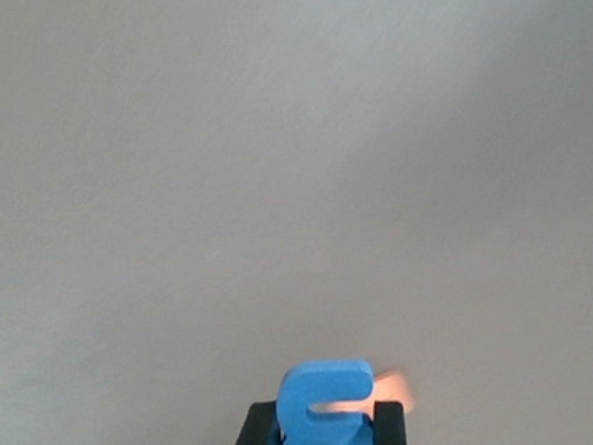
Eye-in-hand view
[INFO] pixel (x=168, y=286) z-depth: 11.6 inches
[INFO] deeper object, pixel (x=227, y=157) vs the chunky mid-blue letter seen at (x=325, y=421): pixel (x=227, y=157)
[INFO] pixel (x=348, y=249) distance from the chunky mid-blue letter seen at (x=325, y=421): 6.1 inches
